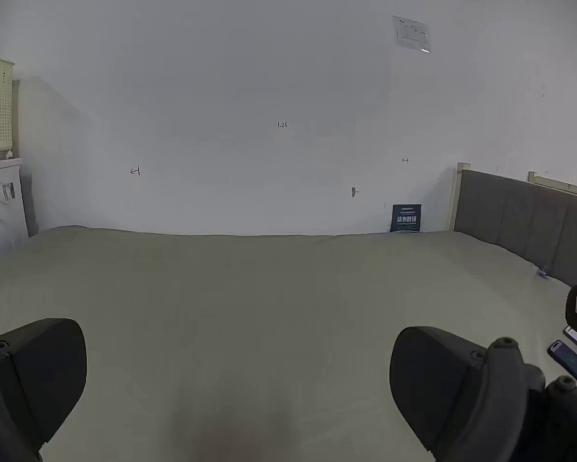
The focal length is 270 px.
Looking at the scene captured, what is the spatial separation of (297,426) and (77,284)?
0.658 m

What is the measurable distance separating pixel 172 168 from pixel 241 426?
1.001m

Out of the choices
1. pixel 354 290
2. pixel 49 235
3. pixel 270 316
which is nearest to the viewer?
pixel 270 316

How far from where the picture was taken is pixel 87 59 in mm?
817

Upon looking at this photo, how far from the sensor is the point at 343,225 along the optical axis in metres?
1.267

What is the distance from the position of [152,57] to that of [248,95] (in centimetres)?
45.2

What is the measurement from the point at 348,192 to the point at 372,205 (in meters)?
0.142

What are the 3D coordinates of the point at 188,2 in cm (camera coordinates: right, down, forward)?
(-39.2, -97.3, 82.8)

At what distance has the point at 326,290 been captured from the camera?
73.8 centimetres

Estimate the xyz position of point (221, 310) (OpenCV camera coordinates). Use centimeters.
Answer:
(-15.1, 19.0, 61.6)

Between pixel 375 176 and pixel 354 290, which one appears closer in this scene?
pixel 354 290

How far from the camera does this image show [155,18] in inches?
32.48

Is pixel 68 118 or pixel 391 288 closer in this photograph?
pixel 391 288

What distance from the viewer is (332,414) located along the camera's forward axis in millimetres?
371

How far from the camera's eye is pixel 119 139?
97.3 centimetres

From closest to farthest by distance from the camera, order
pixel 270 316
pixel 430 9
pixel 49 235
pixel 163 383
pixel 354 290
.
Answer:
pixel 163 383, pixel 270 316, pixel 354 290, pixel 49 235, pixel 430 9

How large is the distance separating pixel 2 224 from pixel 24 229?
16.0 centimetres

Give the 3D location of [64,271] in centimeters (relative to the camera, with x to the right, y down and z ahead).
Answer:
(-67.7, 15.0, 64.6)

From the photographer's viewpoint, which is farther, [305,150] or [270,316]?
[305,150]

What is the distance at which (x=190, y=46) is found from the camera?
90.2cm

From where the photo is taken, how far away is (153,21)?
82.8 centimetres

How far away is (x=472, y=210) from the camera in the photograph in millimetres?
1135

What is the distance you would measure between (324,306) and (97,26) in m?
1.439
